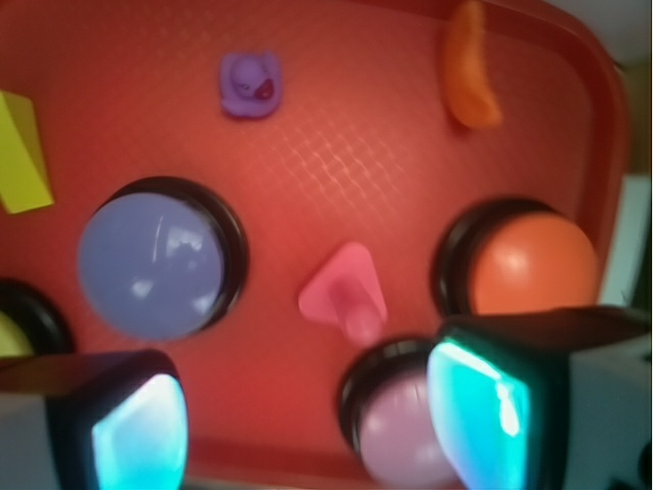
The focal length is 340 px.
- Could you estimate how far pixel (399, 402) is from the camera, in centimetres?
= 16.9
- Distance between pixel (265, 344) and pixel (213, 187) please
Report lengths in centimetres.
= 9.3
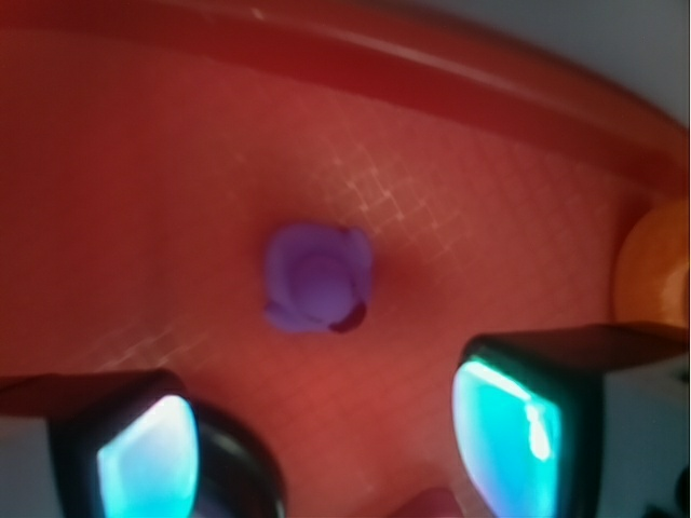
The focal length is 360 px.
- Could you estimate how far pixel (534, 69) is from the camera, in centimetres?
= 9.8
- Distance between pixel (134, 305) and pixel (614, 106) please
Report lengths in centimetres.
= 16.2
